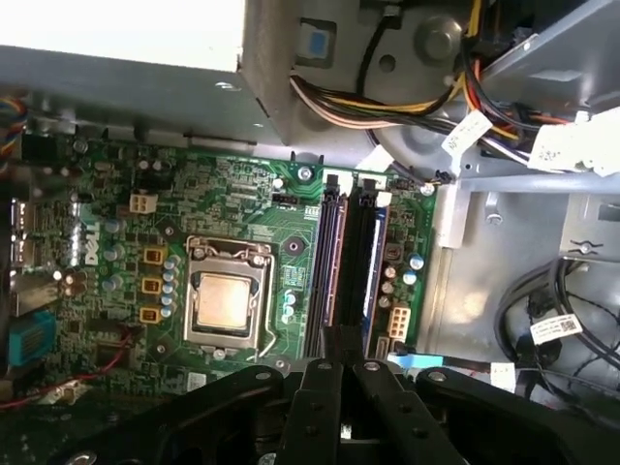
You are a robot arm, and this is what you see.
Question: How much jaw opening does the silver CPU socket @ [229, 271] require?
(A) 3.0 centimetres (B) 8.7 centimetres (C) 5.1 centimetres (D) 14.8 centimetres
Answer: (C)

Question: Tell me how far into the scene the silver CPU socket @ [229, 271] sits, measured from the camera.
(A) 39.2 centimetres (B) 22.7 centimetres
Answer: (B)

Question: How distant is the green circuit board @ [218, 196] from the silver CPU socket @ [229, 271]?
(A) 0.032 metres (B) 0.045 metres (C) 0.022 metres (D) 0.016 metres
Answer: (B)

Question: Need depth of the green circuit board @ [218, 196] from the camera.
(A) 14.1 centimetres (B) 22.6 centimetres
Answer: (B)

